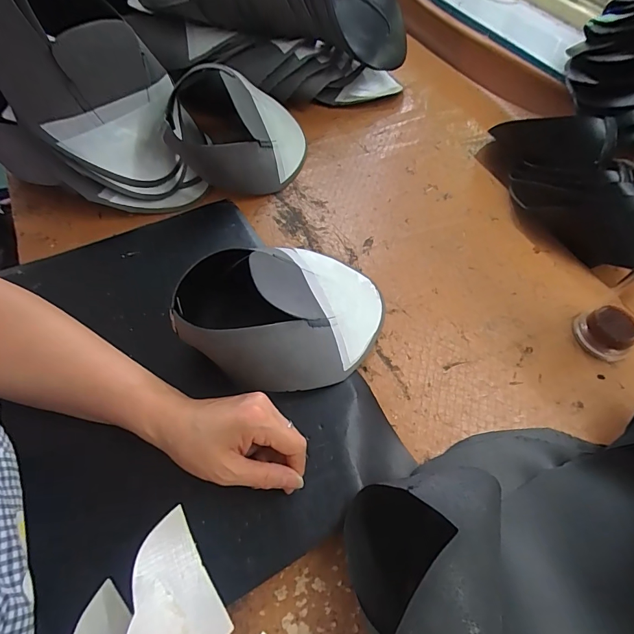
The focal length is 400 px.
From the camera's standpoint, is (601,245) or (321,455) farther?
(601,245)

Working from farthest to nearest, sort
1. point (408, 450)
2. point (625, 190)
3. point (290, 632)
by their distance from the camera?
point (625, 190), point (408, 450), point (290, 632)

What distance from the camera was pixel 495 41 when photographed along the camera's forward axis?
31.16 inches

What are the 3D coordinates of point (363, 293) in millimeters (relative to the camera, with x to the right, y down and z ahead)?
(58, -29, 492)

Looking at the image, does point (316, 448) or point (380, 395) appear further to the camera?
point (380, 395)

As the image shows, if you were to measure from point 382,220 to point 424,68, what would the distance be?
1.687 feet

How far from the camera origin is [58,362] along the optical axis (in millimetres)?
329

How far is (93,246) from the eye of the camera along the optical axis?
0.475 metres

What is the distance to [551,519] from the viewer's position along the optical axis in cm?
36.1

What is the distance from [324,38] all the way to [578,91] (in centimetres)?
43.5

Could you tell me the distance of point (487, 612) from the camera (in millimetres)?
282

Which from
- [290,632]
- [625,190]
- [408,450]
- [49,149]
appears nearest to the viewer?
[290,632]

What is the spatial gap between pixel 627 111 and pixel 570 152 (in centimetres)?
18.6

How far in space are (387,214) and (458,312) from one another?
18.1 centimetres

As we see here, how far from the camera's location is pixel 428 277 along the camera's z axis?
521 millimetres

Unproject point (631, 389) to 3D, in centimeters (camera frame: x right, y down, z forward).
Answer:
(36.2, 8.4, 45.6)

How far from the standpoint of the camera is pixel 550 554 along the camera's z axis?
345mm

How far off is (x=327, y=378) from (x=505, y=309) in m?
0.258

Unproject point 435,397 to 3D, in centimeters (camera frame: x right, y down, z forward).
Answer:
(12.9, 8.7, 43.2)

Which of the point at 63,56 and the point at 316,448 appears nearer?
the point at 316,448

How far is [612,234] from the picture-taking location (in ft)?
1.754

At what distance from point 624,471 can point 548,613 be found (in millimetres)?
142

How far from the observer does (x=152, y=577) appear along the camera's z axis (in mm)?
286
